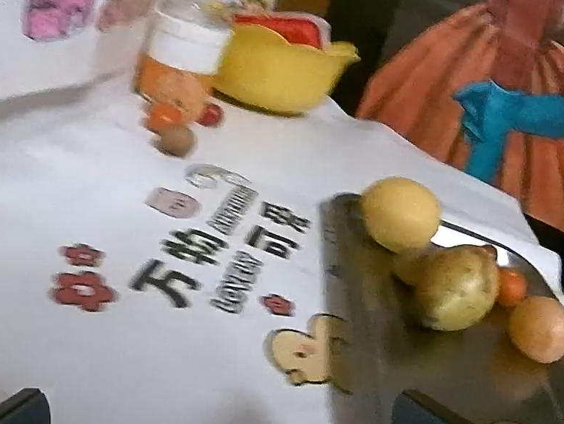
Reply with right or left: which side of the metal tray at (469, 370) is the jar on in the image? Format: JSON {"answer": "left"}
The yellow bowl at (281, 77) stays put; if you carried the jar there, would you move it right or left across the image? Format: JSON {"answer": "right"}
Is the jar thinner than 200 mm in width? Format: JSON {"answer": true}
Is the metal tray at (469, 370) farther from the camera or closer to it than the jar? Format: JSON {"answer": "closer"}
